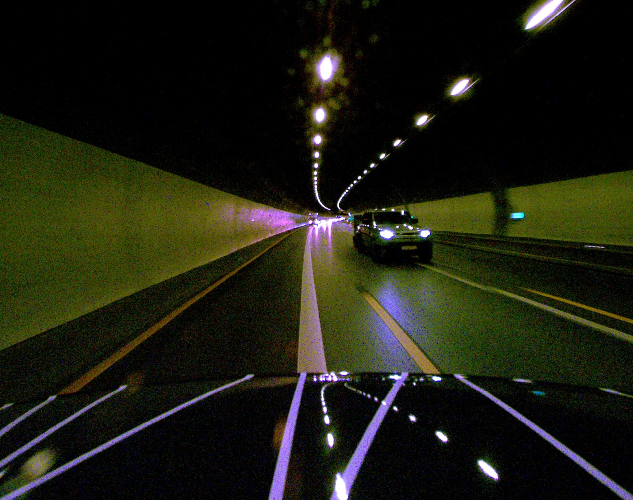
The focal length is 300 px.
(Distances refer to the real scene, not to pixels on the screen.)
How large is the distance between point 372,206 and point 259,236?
44.3m

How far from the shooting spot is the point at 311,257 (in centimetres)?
1292

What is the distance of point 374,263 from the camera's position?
35.1 feet

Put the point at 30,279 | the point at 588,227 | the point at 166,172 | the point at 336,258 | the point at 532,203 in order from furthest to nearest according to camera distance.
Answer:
1. the point at 532,203
2. the point at 588,227
3. the point at 336,258
4. the point at 166,172
5. the point at 30,279

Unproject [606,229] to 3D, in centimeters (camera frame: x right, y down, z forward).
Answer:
(1225, -92, 1326)

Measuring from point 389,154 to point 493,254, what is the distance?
18.7m

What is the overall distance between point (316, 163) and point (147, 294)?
2550 cm

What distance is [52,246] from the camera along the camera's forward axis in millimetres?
4675

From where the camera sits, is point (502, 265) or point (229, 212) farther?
point (229, 212)

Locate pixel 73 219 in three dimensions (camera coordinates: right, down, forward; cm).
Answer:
(-429, -54, 508)

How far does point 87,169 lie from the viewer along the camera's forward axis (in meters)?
5.14

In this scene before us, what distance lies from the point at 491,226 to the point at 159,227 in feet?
68.9

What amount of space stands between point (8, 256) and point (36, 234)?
520 millimetres

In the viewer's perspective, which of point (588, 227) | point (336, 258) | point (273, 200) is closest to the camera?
point (336, 258)

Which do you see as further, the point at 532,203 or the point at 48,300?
the point at 532,203

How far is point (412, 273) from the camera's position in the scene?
8671 mm

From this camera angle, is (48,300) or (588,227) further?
(588,227)

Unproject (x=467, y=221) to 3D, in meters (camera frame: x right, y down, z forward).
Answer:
(12.07, -2.33, 24.50)

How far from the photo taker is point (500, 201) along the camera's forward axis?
20268 millimetres

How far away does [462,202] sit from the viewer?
25.2 m

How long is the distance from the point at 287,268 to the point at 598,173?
45.8ft

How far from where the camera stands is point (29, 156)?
4.01 meters

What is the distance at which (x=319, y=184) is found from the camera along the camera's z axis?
54.9 meters
